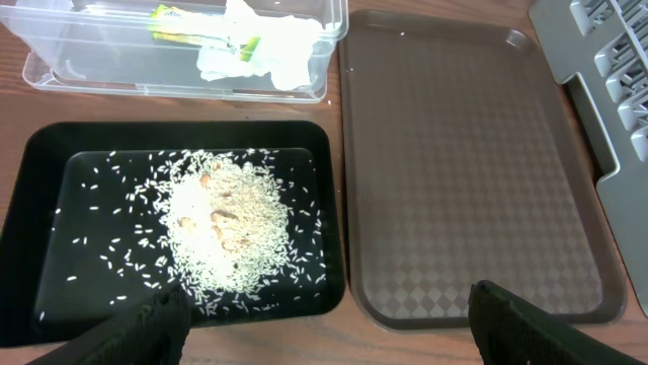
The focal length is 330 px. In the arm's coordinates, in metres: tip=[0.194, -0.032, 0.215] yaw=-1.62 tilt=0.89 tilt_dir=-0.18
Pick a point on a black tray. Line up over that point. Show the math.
Black tray: at (68, 148)
Where the gripper would land: (284, 319)
Gap right in the picture ≈ -0.221 m
Gap up in the picture ≈ 0.149 m
Picture right, in the arm's axes = (cos(yaw), sin(yaw)) = (cos(-1.62), sin(-1.62)) = (-0.049, -0.999)
Picture up, in the arm's axes = (-sin(yaw), cos(yaw)) = (0.999, -0.049)
Move = gap right × picture right + gap up × picture up = -0.221 × (-0.049, -0.999) + 0.149 × (0.999, -0.049) = (0.160, 0.213) m
Goal = tip + move = (0.194, -0.032) + (0.160, 0.213) = (0.354, 0.181) m
Length of the move = √(0.160² + 0.213²) = 0.266 m
Lined up to begin with (within 0.02 m)? 0.266 ≥ 0.02, so no
